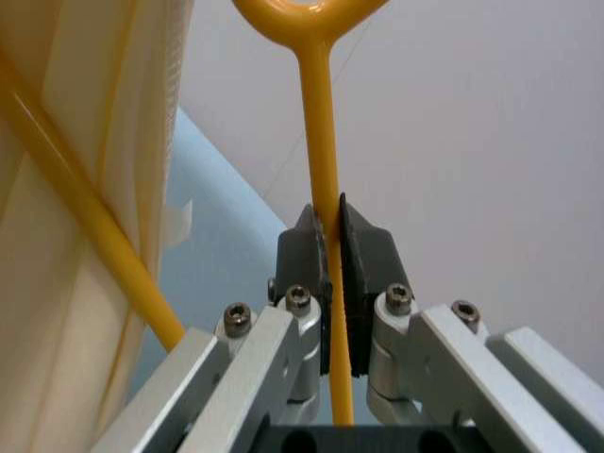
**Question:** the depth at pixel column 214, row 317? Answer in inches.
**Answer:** 20.0

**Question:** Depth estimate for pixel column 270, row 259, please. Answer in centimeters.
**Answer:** 52.0

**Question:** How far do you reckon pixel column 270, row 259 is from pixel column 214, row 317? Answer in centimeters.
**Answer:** 11.7

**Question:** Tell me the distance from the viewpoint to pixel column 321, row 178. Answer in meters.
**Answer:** 0.121

